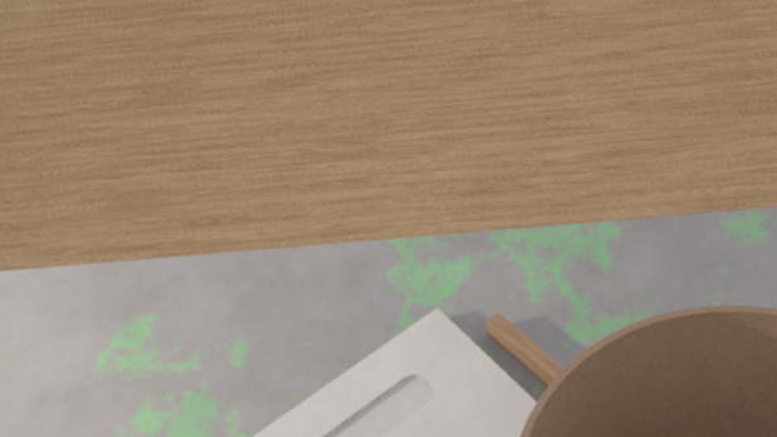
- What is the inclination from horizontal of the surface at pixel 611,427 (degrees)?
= 81
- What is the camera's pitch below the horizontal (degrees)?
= 47
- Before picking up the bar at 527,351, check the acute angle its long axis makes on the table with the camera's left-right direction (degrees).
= 51
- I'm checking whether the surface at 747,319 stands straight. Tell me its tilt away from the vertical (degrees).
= 6
